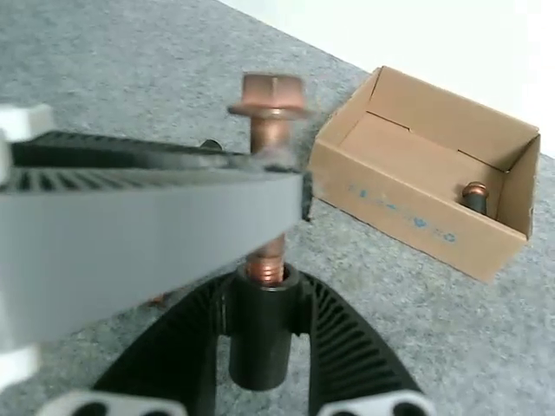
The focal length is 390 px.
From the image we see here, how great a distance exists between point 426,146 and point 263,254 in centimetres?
32.3

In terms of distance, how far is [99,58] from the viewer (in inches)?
15.52

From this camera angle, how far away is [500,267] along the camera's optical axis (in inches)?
10.55

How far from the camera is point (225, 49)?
17.81 inches

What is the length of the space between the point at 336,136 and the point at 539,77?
22.3 centimetres

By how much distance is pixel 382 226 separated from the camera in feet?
0.97

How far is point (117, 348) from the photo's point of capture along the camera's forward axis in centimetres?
20.8

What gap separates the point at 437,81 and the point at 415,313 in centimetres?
29.4

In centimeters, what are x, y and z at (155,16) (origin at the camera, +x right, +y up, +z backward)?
(-16.1, 23.5, -48.0)

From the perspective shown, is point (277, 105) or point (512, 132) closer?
point (277, 105)

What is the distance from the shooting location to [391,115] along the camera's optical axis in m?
0.40

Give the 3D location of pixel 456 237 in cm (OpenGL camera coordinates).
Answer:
(11.6, -2.0, -27.0)

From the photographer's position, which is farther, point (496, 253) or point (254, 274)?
point (496, 253)

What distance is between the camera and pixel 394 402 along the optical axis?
75 millimetres

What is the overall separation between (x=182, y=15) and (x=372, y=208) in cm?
37.1

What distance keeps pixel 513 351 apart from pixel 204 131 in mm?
284

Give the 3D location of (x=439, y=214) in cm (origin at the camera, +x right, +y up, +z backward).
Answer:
(10.2, -0.4, -26.4)

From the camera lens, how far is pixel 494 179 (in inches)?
14.58

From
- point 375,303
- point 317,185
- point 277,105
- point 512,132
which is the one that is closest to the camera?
point 277,105

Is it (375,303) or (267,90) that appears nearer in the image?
(267,90)

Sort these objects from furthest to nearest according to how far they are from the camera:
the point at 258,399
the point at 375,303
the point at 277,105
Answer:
the point at 375,303 → the point at 258,399 → the point at 277,105

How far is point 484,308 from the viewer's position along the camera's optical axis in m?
0.27

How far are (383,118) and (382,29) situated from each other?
0.372 ft
